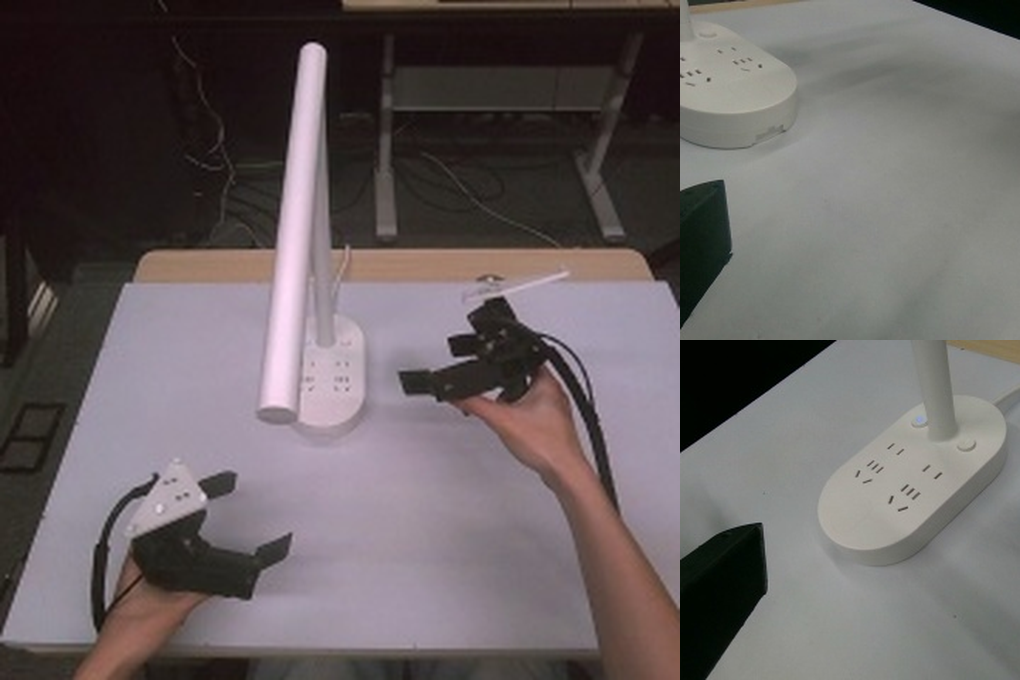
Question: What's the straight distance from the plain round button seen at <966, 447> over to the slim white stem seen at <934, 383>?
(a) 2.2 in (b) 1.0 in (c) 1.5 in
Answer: a

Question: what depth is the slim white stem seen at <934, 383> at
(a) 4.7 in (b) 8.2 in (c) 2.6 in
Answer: b

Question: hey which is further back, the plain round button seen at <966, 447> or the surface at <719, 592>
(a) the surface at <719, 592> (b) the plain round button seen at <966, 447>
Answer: b

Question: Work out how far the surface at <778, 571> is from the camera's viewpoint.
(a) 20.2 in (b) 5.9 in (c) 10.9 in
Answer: c

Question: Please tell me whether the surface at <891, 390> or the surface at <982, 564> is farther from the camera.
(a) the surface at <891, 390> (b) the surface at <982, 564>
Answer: a

